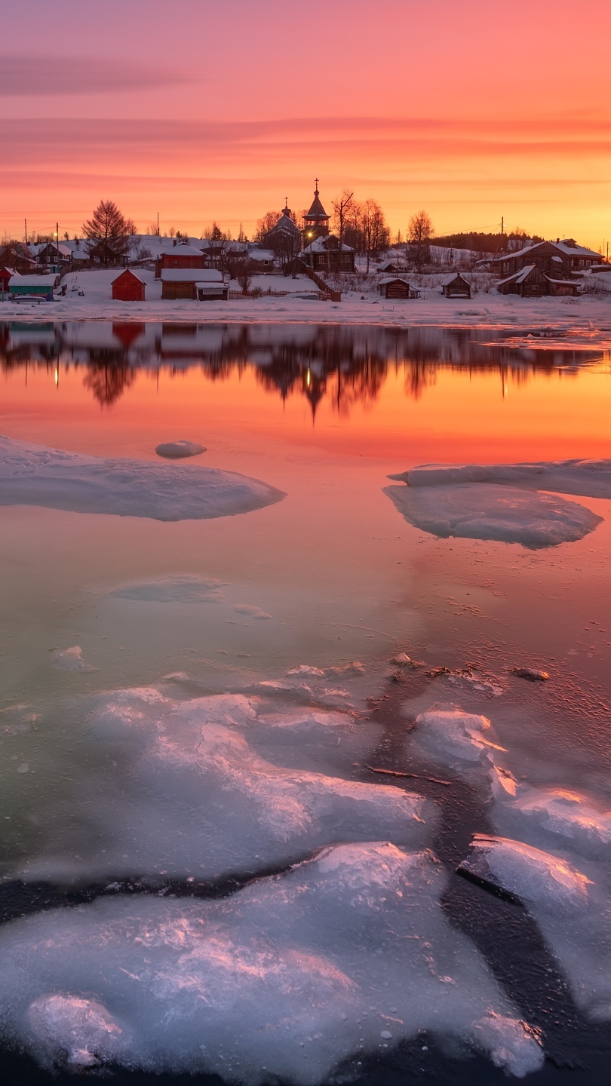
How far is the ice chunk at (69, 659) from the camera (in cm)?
517.6
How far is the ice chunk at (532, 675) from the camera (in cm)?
511.7
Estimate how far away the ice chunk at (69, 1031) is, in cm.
270.1
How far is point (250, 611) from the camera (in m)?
5.977
